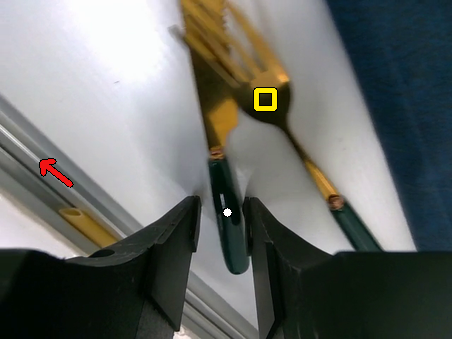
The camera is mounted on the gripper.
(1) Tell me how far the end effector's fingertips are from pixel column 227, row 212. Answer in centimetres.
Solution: 0.7 centimeters
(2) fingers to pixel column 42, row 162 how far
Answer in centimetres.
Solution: 9.7 centimeters
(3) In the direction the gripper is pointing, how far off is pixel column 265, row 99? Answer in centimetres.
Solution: 1.5 centimeters
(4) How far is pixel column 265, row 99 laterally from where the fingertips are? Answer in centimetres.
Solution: 1.9 centimeters right
